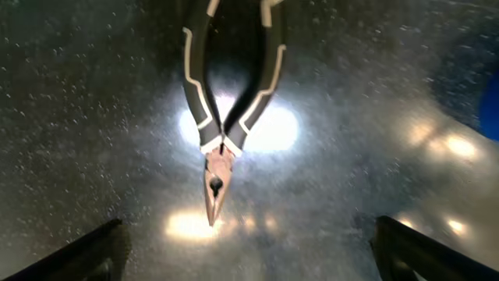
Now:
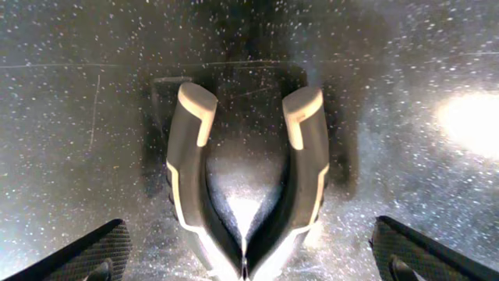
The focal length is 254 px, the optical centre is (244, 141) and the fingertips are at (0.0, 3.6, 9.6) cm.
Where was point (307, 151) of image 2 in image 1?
[272, 28]
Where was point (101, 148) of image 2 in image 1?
[134, 23]
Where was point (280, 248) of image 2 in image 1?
[250, 106]
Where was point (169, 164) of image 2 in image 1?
[185, 28]
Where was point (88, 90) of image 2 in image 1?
out of view
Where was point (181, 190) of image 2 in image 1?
[191, 48]
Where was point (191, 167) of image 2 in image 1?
[201, 32]
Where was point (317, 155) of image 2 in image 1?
[278, 32]
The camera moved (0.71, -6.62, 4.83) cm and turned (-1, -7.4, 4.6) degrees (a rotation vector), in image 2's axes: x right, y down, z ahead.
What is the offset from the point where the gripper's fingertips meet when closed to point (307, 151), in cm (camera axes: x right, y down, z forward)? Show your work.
Same point in image 1: (272, 28)
Lens distortion: small
With the camera's turn undone = (272, 28) rotated by (1, 7.4, -4.6) degrees = (296, 17)
Parallax in y = 17 - 151 = -134 px
Pixels from centre = 17 - 141 = -124 px
Depth = (focal length * move down - pixels from centre * move ahead) / parallax = (254 * (-6.62) - (-124) * 4.83) / (-134) = (-1681.48 - (-598.92)) / (-134) = -1082.56 / (-134) = 8.1 cm
Right of the camera = (x - centre x) * depth / focal length = (307 - 244) * 8.1 / 254 = 2.0 cm
Down from the camera = (y - centre y) * depth / focal length = (151 - 141) * 8.1 / 254 = 0.3 cm
Offset = (right, down, depth) - fingertips = (2.0, 0.3, 8.1) - (0.0, 3.6, 9.6) = (2.0, -3.3, -1.5) cm
Between the fingers? no
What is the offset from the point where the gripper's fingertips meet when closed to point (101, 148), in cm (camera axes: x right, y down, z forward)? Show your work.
Same point in image 1: (134, 23)
Lens distortion: small
With the camera's turn undone = (134, 23) rotated by (1, 7.4, -4.6) degrees = (162, 31)
Parallax in y = 31 - 148 = -117 px
Pixels from centre = 31 - 141 = -110 px
Depth = (focal length * move down - pixels from centre * move ahead) / parallax = (254 * (-6.62) - (-110) * 4.83) / (-117) = (-1681.48 - (-531.3)) / (-117) = -1150.18 / (-117) = 9.8 cm
Right of the camera = (x - centre x) * depth / focal length = (101 - 244) * 9.8 / 254 = -5.5 cm
Down from the camera = (y - centre y) * depth / focal length = (148 - 141) * 9.8 / 254 = 0.3 cm
Offset = (right, down, depth) - fingertips = (-5.5, 0.3, 9.8) - (0.0, 3.6, 9.6) = (-5.5, -3.3, 0.2) cm
Between the fingers? no
